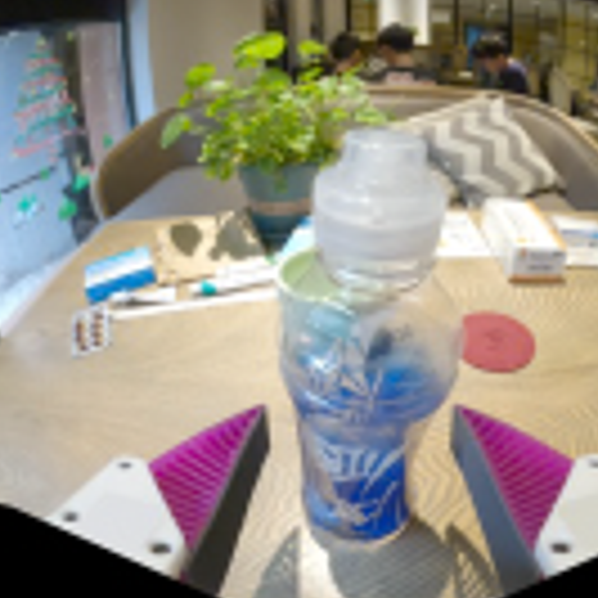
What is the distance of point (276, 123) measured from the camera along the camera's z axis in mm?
484

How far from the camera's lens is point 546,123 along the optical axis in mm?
1186

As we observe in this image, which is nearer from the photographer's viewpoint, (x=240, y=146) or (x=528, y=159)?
(x=240, y=146)

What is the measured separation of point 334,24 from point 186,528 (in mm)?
6660

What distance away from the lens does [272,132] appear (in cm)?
48.7

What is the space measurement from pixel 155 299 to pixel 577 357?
49.3 centimetres

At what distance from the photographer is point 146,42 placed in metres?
1.462

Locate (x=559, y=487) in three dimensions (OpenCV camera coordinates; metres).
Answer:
(0.066, 0.053, 0.078)

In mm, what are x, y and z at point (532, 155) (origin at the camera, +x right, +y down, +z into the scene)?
(808, -499, 1132)

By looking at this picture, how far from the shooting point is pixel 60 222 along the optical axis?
1362 mm

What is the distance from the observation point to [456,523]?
21.9 centimetres

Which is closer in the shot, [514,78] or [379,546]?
[379,546]

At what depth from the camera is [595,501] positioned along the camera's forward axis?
66 millimetres

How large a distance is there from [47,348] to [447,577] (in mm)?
473

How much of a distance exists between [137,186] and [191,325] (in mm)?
1133

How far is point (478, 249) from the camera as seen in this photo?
0.515 meters

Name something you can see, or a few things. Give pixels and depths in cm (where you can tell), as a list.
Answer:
- desk (83,393): 35.1 cm
- clear plastic water bottle (366,370)
- small red round coaster (501,343): 35.6 cm
- leafy green plant (281,114): 47.8 cm
